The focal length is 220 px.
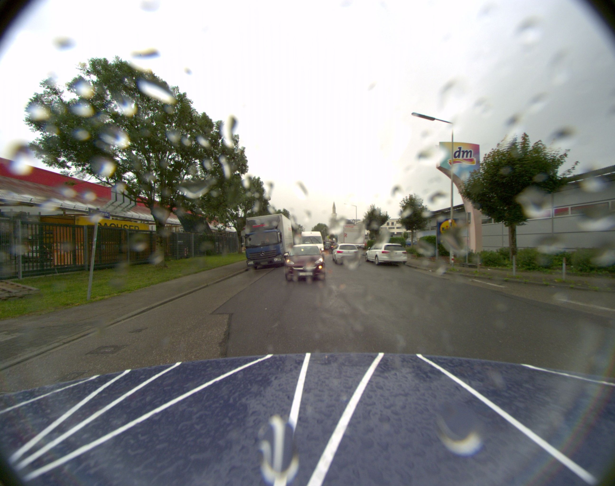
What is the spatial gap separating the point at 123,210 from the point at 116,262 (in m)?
17.5

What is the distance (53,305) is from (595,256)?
18.0 m

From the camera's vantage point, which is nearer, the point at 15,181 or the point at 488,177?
the point at 488,177

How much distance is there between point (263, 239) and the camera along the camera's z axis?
14936 mm

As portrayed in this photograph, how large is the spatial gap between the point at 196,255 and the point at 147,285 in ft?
44.8

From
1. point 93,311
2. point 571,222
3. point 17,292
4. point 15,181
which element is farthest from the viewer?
point 15,181

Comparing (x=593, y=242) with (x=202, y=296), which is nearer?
(x=202, y=296)

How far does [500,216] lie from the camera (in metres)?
11.6

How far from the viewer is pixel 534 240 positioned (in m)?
15.8

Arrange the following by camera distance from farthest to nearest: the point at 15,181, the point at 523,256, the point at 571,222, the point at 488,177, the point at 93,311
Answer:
the point at 15,181
the point at 571,222
the point at 488,177
the point at 523,256
the point at 93,311

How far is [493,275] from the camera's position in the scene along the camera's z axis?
9.44 m

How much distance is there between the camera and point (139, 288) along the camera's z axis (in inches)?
331

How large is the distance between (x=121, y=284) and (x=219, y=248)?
18.8 meters

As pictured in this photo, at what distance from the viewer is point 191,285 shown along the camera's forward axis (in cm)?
934

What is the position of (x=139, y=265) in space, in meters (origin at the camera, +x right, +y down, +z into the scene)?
(-11.55, 1.37, 14.76)

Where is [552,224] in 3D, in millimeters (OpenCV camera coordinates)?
(16469, -1424, 14612)

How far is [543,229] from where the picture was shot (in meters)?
15.2

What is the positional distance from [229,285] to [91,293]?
4.39m

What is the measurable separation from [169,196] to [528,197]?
21.0 m

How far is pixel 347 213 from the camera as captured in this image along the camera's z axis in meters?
25.6

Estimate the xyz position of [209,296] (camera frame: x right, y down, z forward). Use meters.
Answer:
(-3.42, 1.75, 7.41)

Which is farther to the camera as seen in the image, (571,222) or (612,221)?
(571,222)

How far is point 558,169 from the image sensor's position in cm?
979
